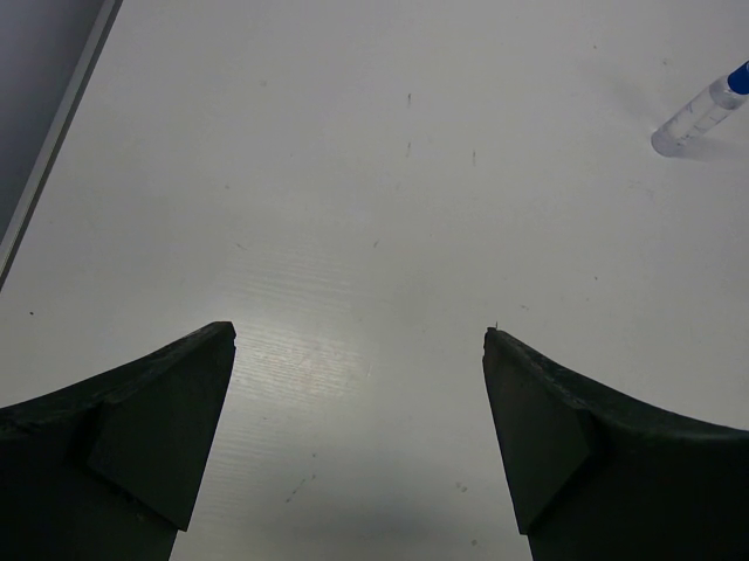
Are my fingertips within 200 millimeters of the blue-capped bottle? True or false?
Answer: False.
